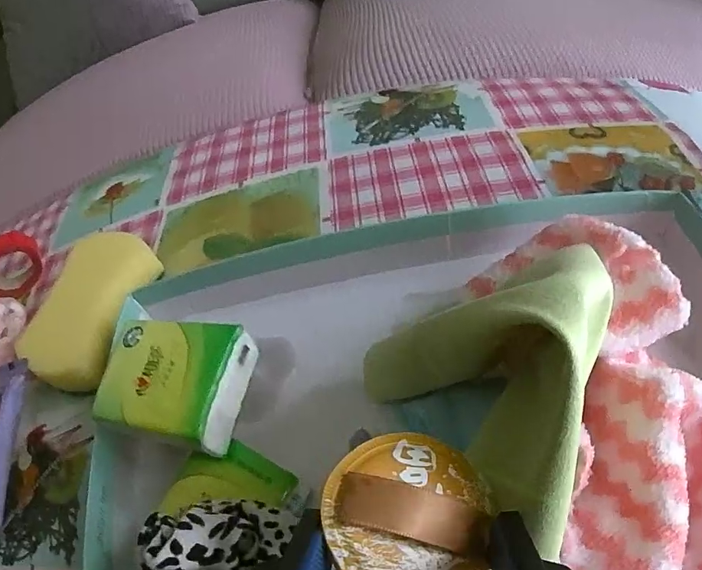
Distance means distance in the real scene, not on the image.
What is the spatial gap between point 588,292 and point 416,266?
0.391 feet

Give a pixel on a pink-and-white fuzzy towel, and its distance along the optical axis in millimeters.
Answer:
[664, 457], 116 millimeters

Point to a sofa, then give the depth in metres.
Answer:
(473, 36), 0.437 metres

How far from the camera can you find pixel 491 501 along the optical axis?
0.113 meters

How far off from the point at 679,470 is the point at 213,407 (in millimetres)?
159

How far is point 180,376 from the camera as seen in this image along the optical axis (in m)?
0.163

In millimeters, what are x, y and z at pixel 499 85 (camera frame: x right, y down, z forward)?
(111, -167, 344)

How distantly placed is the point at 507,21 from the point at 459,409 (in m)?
0.480

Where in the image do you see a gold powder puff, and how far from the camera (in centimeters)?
(404,533), 10.0 centimeters

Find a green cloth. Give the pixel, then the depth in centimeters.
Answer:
[511,350], 13.1 centimeters

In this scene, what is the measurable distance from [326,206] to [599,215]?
0.155 m

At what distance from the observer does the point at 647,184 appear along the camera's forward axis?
9.58 inches

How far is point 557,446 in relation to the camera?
98 millimetres

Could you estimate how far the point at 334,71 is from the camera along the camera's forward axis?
18.48 inches

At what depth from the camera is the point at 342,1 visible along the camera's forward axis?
66.9 cm

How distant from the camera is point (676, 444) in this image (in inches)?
4.61

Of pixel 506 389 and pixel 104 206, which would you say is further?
pixel 104 206

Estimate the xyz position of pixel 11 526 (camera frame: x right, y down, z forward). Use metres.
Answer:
(-0.204, 0.120, 0.194)

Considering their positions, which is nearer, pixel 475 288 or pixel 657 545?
pixel 657 545

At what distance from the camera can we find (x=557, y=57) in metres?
0.397

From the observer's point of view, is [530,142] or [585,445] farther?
[530,142]
